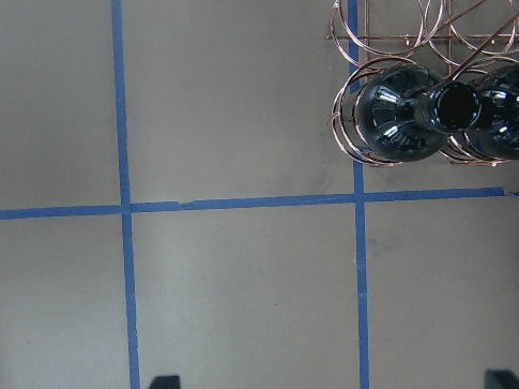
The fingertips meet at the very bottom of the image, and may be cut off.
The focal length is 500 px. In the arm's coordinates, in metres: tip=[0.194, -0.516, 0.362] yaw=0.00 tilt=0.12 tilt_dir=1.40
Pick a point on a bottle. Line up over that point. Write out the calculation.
Bottle: at (408, 109)
Spot straight below the gripper: (297, 259)
Error right in the picture ~ 0.070 m
Error up in the picture ~ 0.119 m
Picture right, in the arm's axes = (cos(yaw), sin(yaw)) = (cos(0.00), sin(0.00)) = (1.000, 0.000)
Picture up, in the arm's axes = (-sin(yaw), cos(yaw)) = (0.000, 1.000)
Move = error right * picture right + error up * picture up = 0.070 * (1.000, 0.000) + 0.119 * (0.000, 1.000) = (0.070, 0.119) m
Goal = tip + move = (0.194, -0.516) + (0.070, 0.119) = (0.264, -0.397) m
Length of the move = sqrt(0.070**2 + 0.119**2) = 0.138 m
Lined up before moving (within 0.02 m)? 0.138 >= 0.02, so no
